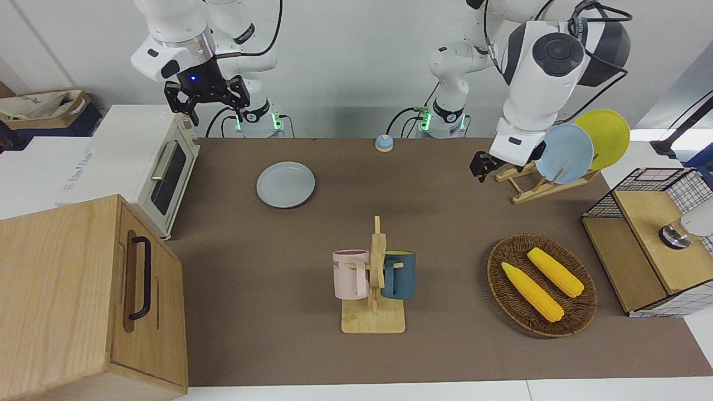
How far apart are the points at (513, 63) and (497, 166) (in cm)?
22.7
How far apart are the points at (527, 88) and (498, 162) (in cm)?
21.9
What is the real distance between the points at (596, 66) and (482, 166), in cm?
25.1
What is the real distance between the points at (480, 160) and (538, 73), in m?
0.232
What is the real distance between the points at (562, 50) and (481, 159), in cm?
25.4
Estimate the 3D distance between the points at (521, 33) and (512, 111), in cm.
12.5
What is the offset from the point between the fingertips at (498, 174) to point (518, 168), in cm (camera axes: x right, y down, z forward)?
4.0, -1.2, -1.3
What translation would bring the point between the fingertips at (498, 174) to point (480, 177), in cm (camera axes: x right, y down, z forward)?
-4.9, 1.0, -2.1
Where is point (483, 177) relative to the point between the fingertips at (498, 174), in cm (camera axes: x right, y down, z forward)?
-4.6, 1.1, -2.7
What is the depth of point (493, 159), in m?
0.705
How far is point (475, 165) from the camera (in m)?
0.726
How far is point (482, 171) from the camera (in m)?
0.745
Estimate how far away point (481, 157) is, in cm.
70.1
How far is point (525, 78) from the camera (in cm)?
51.3
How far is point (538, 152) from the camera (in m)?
0.720
